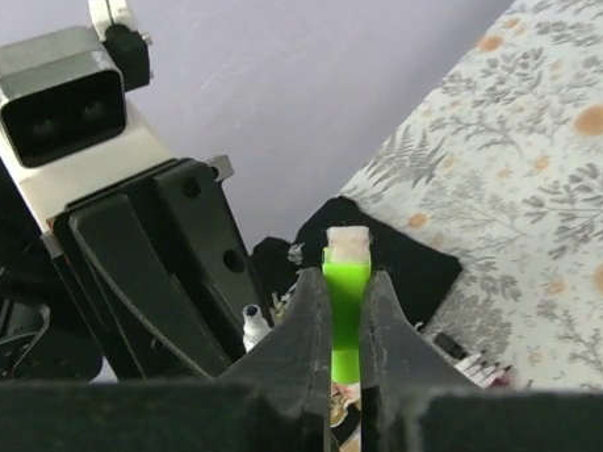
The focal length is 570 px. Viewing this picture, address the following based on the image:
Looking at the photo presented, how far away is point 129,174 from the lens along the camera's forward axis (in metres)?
0.231

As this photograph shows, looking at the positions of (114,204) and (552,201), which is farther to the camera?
(552,201)

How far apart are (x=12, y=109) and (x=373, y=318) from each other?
15.4cm

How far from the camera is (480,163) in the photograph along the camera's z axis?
614 millimetres

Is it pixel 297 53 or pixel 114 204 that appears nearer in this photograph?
pixel 114 204

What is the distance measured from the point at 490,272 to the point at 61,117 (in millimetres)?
422

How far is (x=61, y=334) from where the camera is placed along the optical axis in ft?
1.032

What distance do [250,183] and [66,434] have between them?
2.415 feet

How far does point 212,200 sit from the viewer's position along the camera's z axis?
0.229 meters

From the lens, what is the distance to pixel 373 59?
75.4cm

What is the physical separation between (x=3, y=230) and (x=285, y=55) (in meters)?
0.495

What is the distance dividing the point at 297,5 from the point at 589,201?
408 millimetres

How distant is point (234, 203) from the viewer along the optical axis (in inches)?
30.28

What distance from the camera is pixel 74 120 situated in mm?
217

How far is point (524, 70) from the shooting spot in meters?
0.650

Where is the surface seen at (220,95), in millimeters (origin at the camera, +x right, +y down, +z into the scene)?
(-97, -159, 700)

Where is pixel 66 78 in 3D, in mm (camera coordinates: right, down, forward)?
(-80, -51, 201)

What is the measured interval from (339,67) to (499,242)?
33.3 centimetres

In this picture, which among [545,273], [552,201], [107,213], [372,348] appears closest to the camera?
[372,348]

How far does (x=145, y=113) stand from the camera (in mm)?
678

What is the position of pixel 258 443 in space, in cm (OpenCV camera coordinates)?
(-0.3, 1.5, 3.9)

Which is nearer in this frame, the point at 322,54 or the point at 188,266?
the point at 188,266

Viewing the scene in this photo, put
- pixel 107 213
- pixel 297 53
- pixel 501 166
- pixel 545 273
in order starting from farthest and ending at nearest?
1. pixel 297 53
2. pixel 501 166
3. pixel 545 273
4. pixel 107 213
